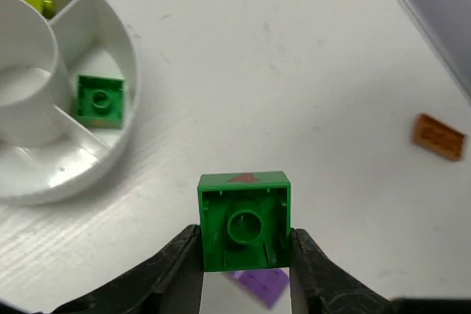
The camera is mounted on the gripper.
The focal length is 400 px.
[request] Estimate the straight-line distance from the gripper tips to the round white dish at [78, 177]. Measure in millimetres. Reply in plain English.
[reply] The gap between the jaw tips and the round white dish at [78, 177] is about 146 millimetres.
[request] Estimate depth: the green lego at [244, 221]. Measure in millimetres. Reply in plain English.
[reply] The distance between the lens and the green lego at [244, 221] is 141 millimetres.
